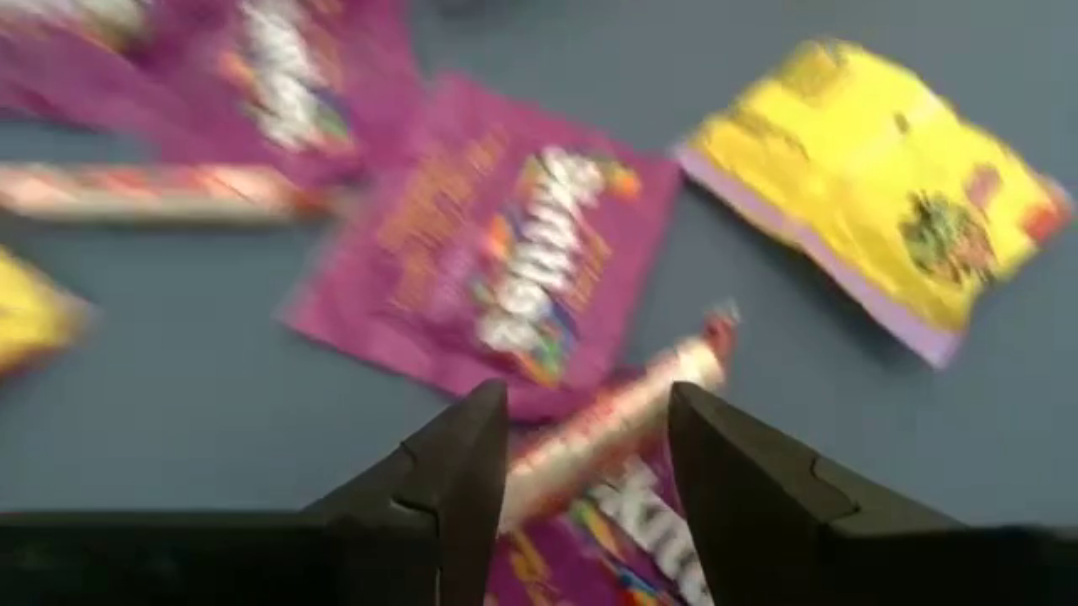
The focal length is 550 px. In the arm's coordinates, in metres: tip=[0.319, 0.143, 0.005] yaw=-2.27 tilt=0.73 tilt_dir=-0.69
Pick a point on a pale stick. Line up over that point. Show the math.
Pale stick: at (615, 419)
Where the gripper would land: (591, 407)
Error right in the image ≈ 0.005 m
Error up in the image ≈ -0.003 m
Image right, in the arm's axes = (cos(yaw), sin(yaw)) = (cos(-2.27), sin(-2.27)) = (-0.644, -0.765)
Image up, in the arm's axes = (-sin(yaw), cos(yaw)) = (0.765, -0.644)
Move = error right × image right + error up × image up = 0.005 × (-0.644, -0.765) + (-0.003) × (0.765, -0.644) = (-0.006, -0.002) m
Target = tip + move = (0.319, 0.143) + (-0.006, -0.002) = (0.313, 0.141) m
Distance to move = √((-0.006)² + (-0.002)²) = 0.006 m
Lined up before moving (within 0.02 m)? 0.006 < 0.02, so yes
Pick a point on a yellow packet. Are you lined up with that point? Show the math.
Yellow packet: at (876, 192)
Where the gripper would land: (591, 407)
Error right in the image ≈ 0.075 m
Error up in the image ≈ 0.055 m
Image right, in the arm's axes = (cos(yaw), sin(yaw)) = (cos(-2.27), sin(-2.27)) = (-0.644, -0.765)
Image up, in the arm's axes = (-sin(yaw), cos(yaw)) = (0.765, -0.644)
Move = error right × image right + error up × image up = 0.075 × (-0.644, -0.765) + 0.055 × (0.765, -0.644) = (-0.006, -0.093) m
Target = tip + move = (0.319, 0.143) + (-0.006, -0.093) = (0.313, 0.050) m
Distance to move = √((-0.006)² + (-0.093)²) = 0.093 m
Lined up (within 0.02 m)? 0.093 ≥ 0.02, so no
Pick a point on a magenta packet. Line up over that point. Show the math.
Magenta packet: at (497, 268)
Where the gripper would land: (591, 407)
Error right in the image ≈ -0.022 m
Error up in the image ≈ 0.035 m
Image right, in the arm's axes = (cos(yaw), sin(yaw)) = (cos(-2.27), sin(-2.27)) = (-0.644, -0.765)
Image up, in the arm's axes = (-sin(yaw), cos(yaw)) = (0.765, -0.644)
Move = error right × image right + error up × image up = -0.022 × (-0.644, -0.765) + 0.035 × (0.765, -0.644) = (0.041, -0.006) m
Target = tip + move = (0.319, 0.143) + (0.041, -0.006) = (0.360, 0.137) m
Distance to move = √(0.041² + (-0.006)²) = 0.041 m
Lined up before moving (within 0.02 m)? 0.041 ≥ 0.02, so no
